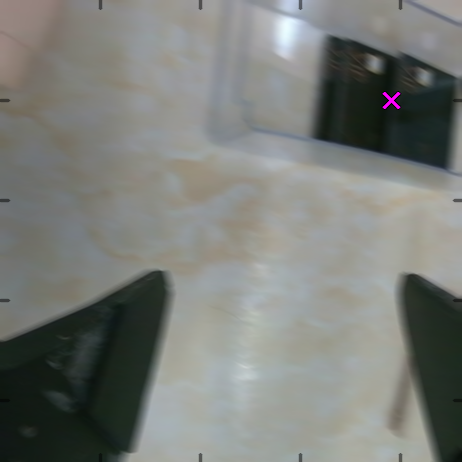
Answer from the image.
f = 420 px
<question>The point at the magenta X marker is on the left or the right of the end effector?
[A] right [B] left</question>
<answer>A</answer>
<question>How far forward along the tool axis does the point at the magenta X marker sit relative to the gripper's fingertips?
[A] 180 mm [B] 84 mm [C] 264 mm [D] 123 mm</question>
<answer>A</answer>
